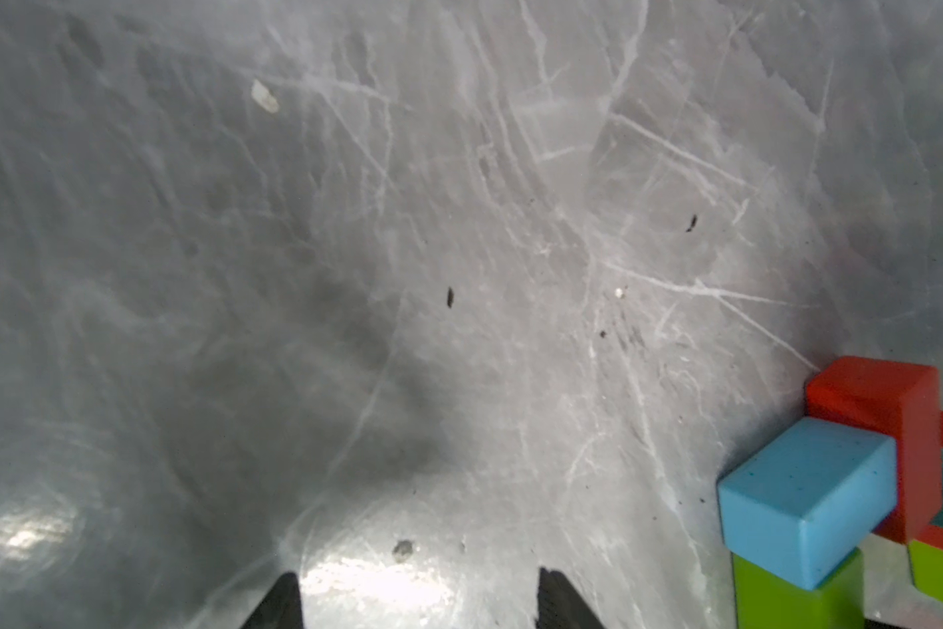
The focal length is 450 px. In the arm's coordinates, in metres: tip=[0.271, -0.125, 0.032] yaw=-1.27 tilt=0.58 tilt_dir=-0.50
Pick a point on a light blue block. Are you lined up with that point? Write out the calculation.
Light blue block: at (811, 493)
Where the gripper would land: (400, 544)
Error right in the image ≈ 0.137 m
Error up in the image ≈ -0.002 m
Image right, in the arm's axes = (cos(yaw), sin(yaw)) = (cos(-1.27), sin(-1.27)) = (0.296, -0.955)
Image up, in the arm's axes = (-sin(yaw), cos(yaw)) = (0.955, 0.296)
Move = error right · image right + error up · image up = 0.137 · (0.296, -0.955) + (-0.002) · (0.955, 0.296) = (0.039, -0.131) m
Target = tip + move = (0.271, -0.125) + (0.039, -0.131) = (0.310, -0.256) m
Length of the move = √(0.039² + (-0.131)²) = 0.137 m
Lined up (within 0.02 m)? 0.137 ≥ 0.02, so no
